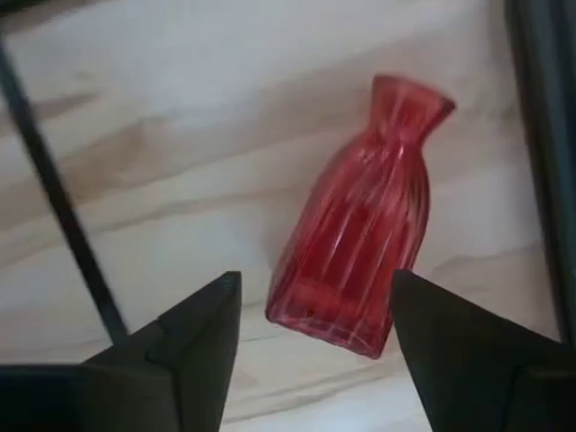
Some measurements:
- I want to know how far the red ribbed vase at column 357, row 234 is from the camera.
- 15.7 centimetres.
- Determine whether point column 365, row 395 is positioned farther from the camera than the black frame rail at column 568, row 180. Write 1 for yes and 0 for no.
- 1
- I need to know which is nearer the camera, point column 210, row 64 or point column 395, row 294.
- That's point column 395, row 294.
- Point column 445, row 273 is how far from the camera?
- 20.6 centimetres, roughly.
